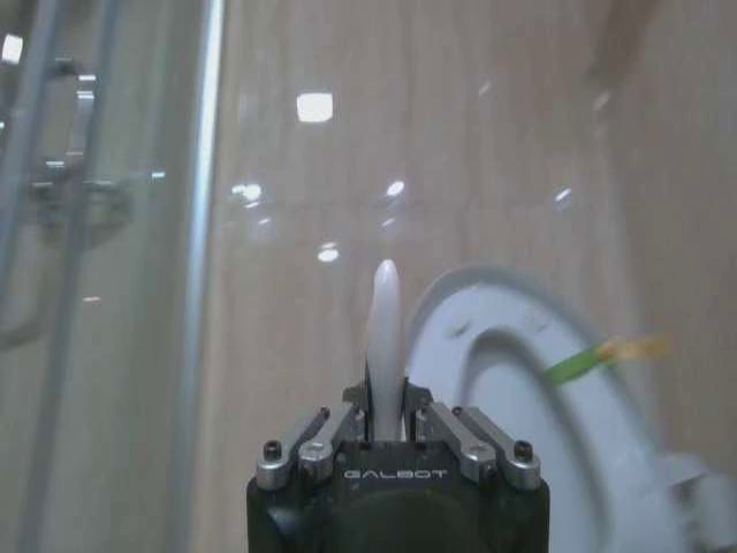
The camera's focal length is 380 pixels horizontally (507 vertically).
the surface at (384, 142) z distance from camera: 101.1 cm
the surface at (454, 44) or the surface at (673, 273) farther away: the surface at (454, 44)
camera range to the surface at (240, 434): 82.4 cm
viewer distance to the surface at (276, 303): 90.3 cm
camera-to-surface at (372, 257) distance: 93.8 cm
the surface at (492, 24) depth (from camera): 113.0 cm
